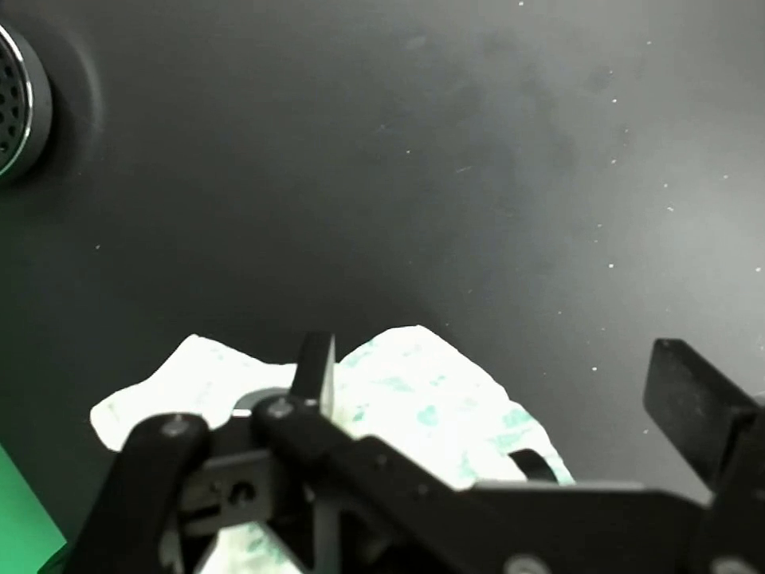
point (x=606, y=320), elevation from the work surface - 0.000 m.
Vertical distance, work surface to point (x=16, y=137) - 0.036 m.
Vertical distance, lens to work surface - 0.312 m.
